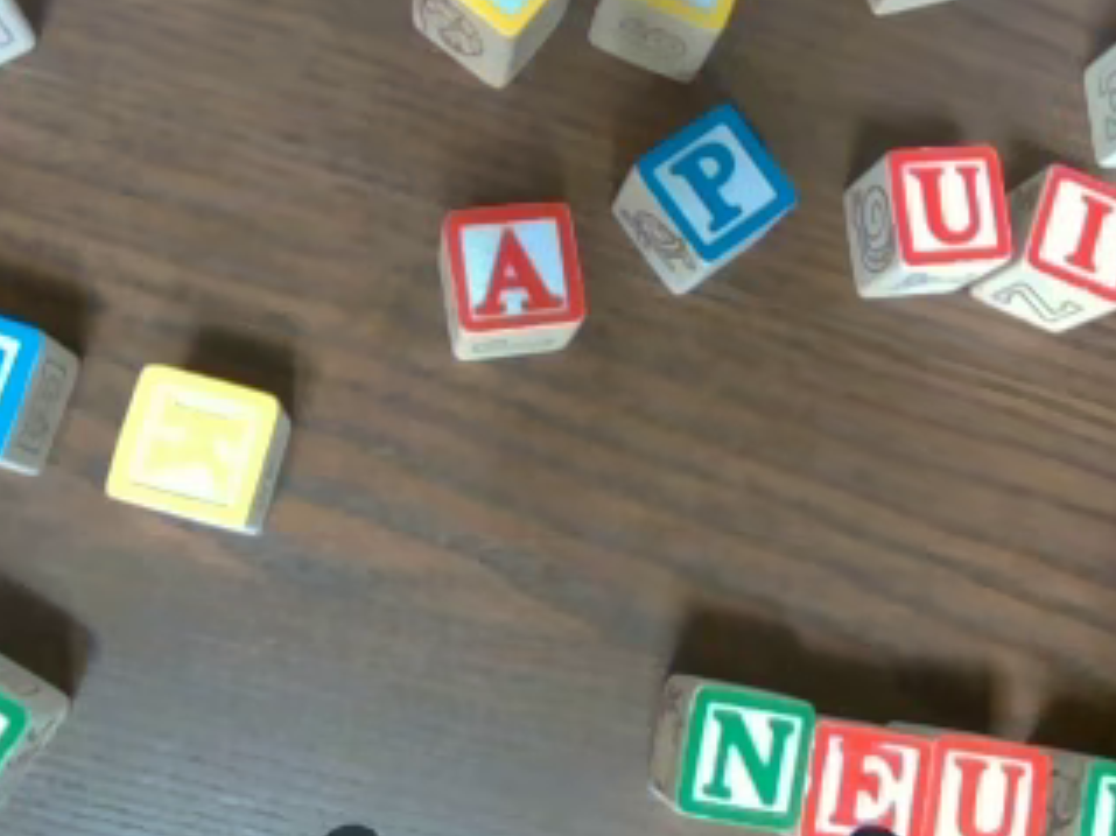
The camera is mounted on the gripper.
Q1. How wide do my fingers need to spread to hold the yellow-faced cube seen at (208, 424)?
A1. 1.3 in

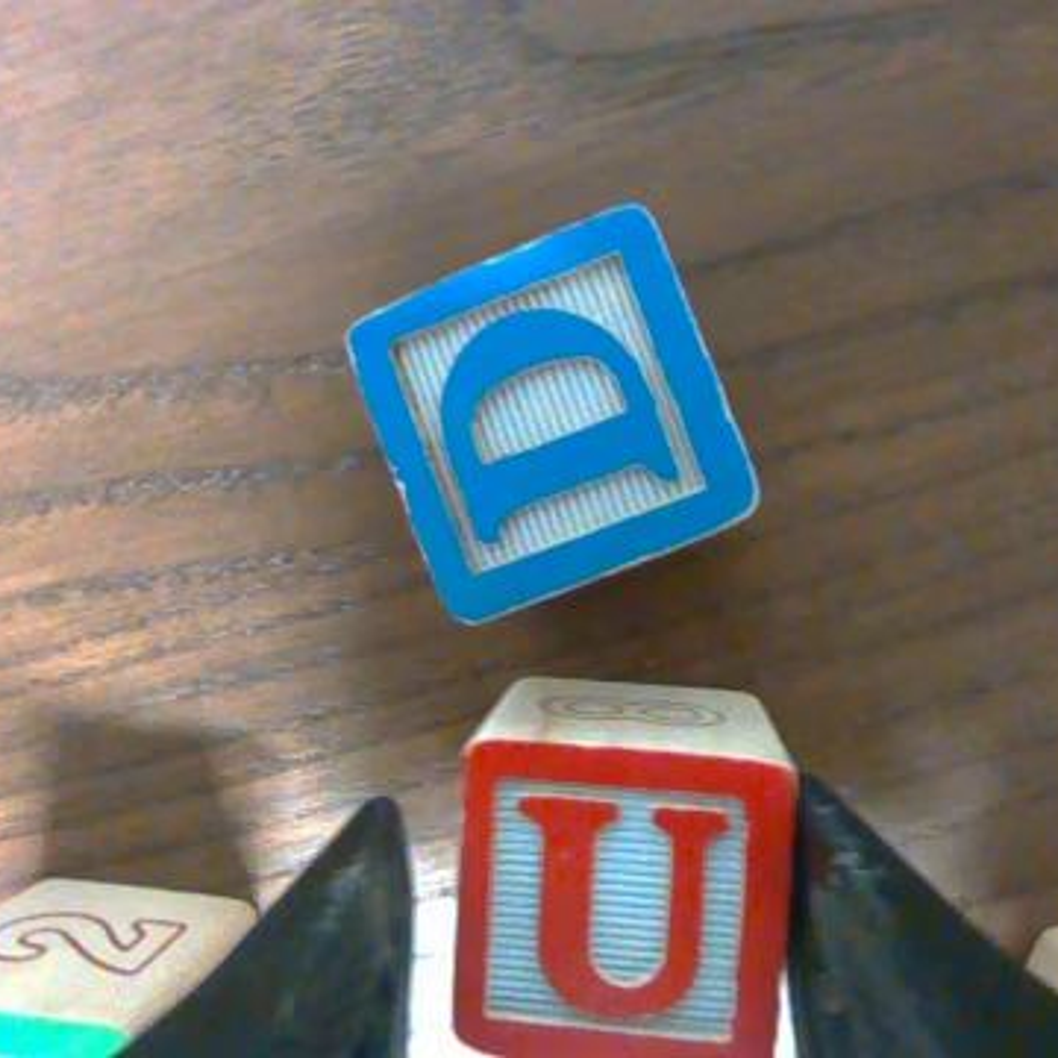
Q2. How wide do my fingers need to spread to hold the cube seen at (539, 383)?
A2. 1.2 in

